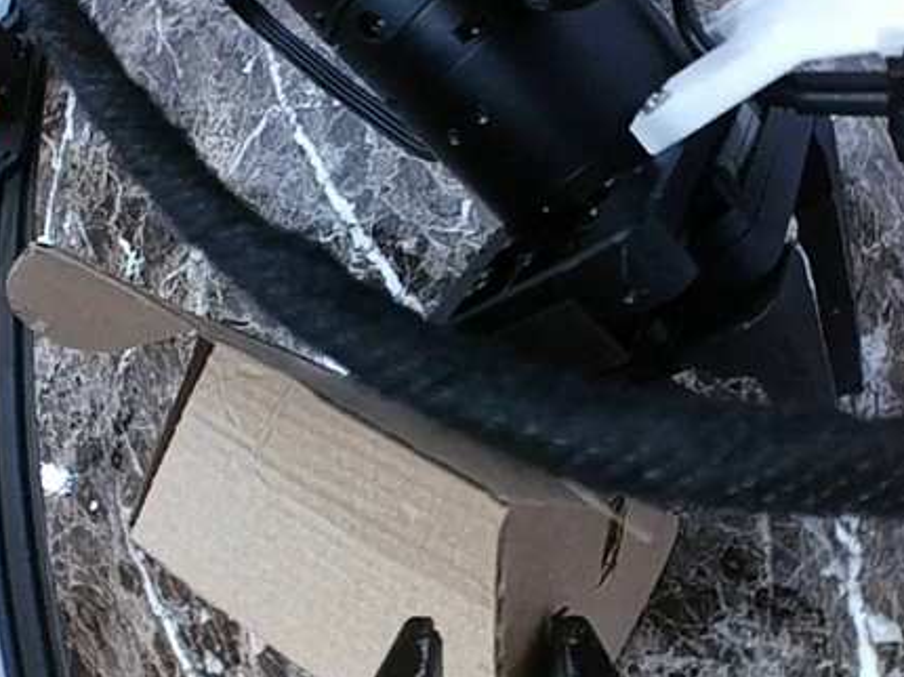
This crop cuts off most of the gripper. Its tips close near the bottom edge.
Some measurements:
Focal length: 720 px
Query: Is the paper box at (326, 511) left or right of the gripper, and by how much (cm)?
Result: left by 3.6
